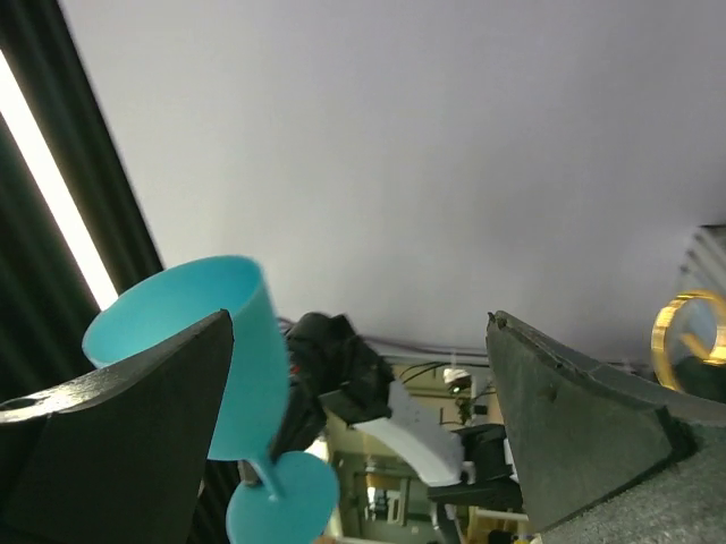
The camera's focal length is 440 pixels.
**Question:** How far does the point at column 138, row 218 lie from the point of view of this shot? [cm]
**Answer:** ~228.6 cm

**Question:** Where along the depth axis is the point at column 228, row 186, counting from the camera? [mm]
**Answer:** ~727 mm

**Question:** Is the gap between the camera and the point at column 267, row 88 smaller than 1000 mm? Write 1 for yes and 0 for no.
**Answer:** 1

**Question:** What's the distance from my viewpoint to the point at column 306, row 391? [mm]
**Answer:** ~371 mm

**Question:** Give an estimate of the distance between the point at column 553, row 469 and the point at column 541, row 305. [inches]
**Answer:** ~29.0 in

